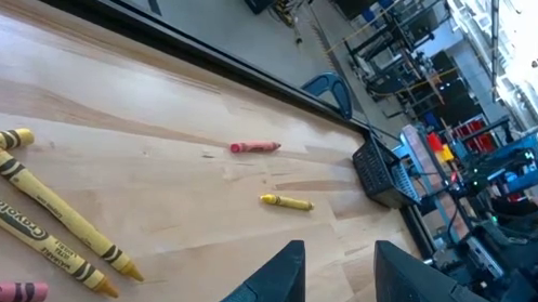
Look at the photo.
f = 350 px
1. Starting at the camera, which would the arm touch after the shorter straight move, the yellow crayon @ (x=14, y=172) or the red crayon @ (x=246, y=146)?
the yellow crayon
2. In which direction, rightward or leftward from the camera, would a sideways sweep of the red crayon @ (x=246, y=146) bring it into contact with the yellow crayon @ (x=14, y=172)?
leftward
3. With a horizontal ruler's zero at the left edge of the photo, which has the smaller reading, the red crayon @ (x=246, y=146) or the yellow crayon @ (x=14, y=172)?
the yellow crayon
